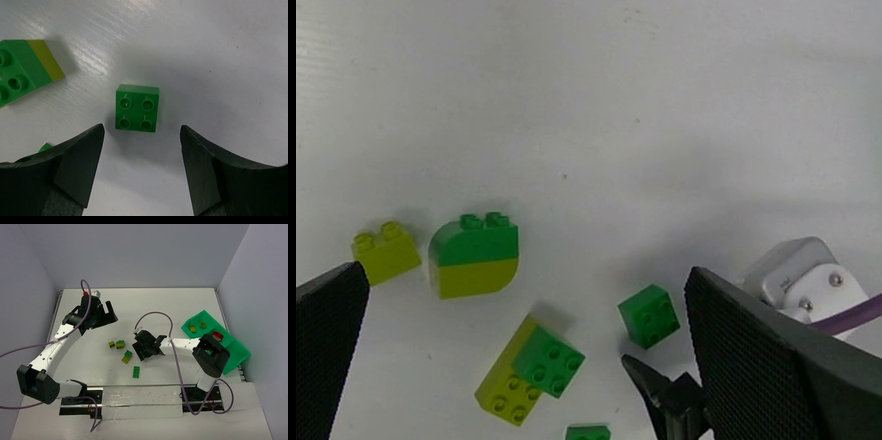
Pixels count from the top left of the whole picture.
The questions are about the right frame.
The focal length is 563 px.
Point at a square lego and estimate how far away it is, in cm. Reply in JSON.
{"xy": [649, 317], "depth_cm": 38.6}
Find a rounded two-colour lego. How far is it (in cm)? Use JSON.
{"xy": [475, 257], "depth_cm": 32.0}
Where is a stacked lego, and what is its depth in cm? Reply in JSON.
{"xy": [530, 372], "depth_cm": 33.6}
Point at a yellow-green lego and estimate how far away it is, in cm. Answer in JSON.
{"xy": [388, 251], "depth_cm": 30.2}
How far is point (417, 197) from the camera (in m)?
0.33
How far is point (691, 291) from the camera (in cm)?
14.6
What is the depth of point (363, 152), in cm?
31.8
